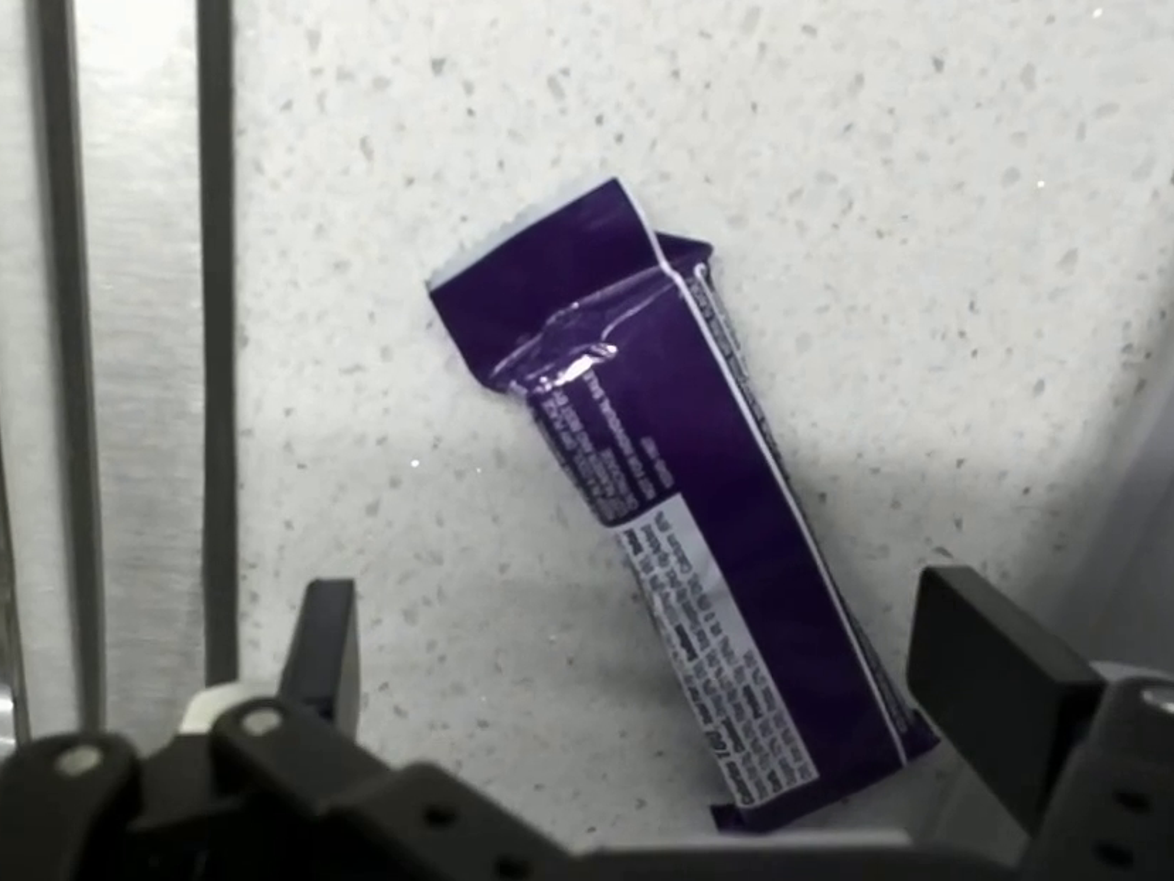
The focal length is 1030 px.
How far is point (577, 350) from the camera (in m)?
0.185
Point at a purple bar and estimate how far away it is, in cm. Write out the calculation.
Location: (707, 524)
Opposite edges: (540, 219), (853, 792)
Apparent size = √((853 − 540)² + (792 − 219)²) = 653 px
True size ≈ 13.2 cm
Distance = focal length × true size / apparent size = 1030 × 13.2 / 653 = 20.8 cm
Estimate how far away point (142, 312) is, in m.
0.199
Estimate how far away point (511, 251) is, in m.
0.182
